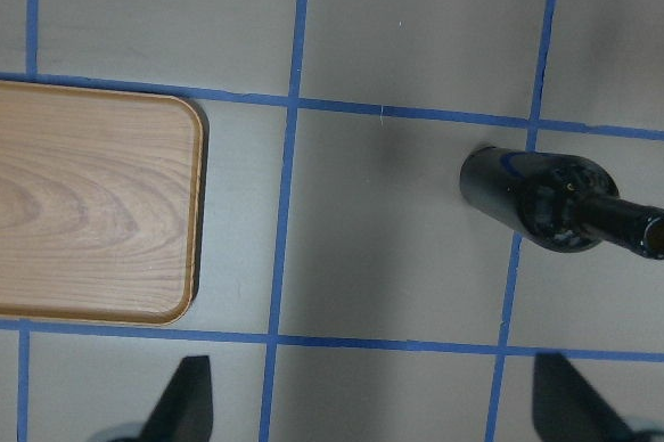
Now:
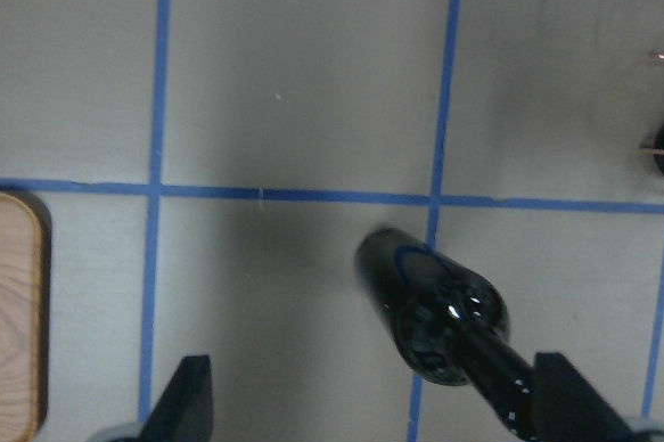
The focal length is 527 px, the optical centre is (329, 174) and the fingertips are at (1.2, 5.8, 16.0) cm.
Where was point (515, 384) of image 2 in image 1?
[641, 219]
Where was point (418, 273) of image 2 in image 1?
[531, 165]
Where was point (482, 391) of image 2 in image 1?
[610, 234]
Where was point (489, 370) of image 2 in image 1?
[614, 218]
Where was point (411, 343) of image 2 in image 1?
[534, 216]
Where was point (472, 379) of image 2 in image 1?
[599, 229]
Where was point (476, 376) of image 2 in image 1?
[602, 225]
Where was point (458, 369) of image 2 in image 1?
[582, 228]
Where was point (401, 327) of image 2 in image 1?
[524, 205]
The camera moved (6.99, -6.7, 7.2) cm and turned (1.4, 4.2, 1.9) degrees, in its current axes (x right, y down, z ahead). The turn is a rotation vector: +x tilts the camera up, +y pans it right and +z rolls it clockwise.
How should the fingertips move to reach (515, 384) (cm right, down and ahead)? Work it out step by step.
Same point in image 1: (641, 219)
Lens distortion: small
With the camera's turn undone = (641, 219) rotated by (-1.4, -4.2, -1.9) degrees = (593, 221)
Disparity in y = 221 - 384 = -163 px
Pixels from centre = 221 - 174 = 47 px
Depth = (focal length × move down - pixels from centre × move ahead) / disparity = (527 × (-6.7) - 47 × 7.2) / (-163) = (-3530.9 - 338.4) / (-163) = -3869.3 / (-163) = 23.7 cm
Right of the camera = (x - centre x) × depth / focal length = (515 - 329) × 23.7 / 527 = 8.4 cm
Down from the camera = (y - centre y) × depth / focal length = (384 - 174) × 23.7 / 527 = 9.4 cm
From the fingertips = (right, down, depth) - fingertips = (8.4, 9.4, 23.7) - (1.2, 5.8, 16.0) = (7.2, 3.6, 7.7) cm
Is that point where the fingertips would close? no
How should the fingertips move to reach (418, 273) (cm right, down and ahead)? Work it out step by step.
Same point in image 1: (531, 165)
Lens distortion: small
With the camera's turn undone = (531, 165) rotated by (-1.4, -4.2, -1.9) degrees = (488, 172)
Disparity in y = 172 - 273 = -101 px
Pixels from centre = 172 - 174 = -2 px
Depth = (focal length × move down - pixels from centre × move ahead) / disparity = (527 × (-6.7) - (-2) × 7.2) / (-101) = (-3530.9 - (-14.4)) / (-101) = -3516.5 / (-101) = 34.8 cm
Right of the camera = (x - centre x) × depth / focal length = (418 - 329) × 34.8 / 527 = 5.9 cm
Down from the camera = (y - centre y) × depth / focal length = (273 - 174) × 34.8 / 527 = 6.5 cm
From the fingertips = (right, down, depth) - fingertips = (5.9, 6.5, 34.8) - (1.2, 5.8, 16.0) = (4.7, 0.7, 18.8) cm
Is that point where the fingertips would close? no
